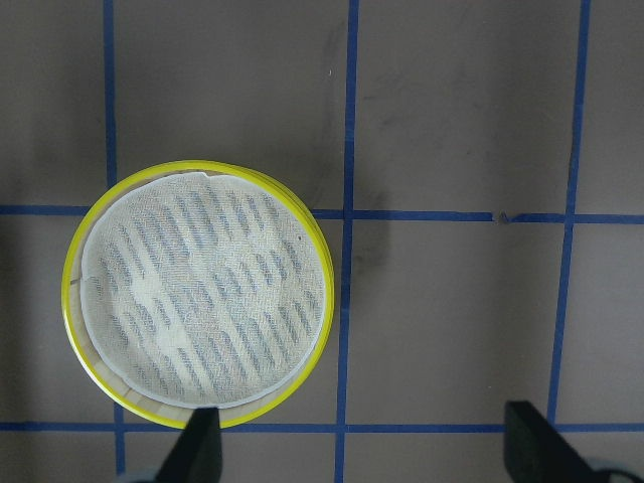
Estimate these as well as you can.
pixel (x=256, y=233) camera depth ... 40.8 cm
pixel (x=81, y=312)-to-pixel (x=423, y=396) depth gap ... 13.5 cm
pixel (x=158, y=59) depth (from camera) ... 46.7 cm
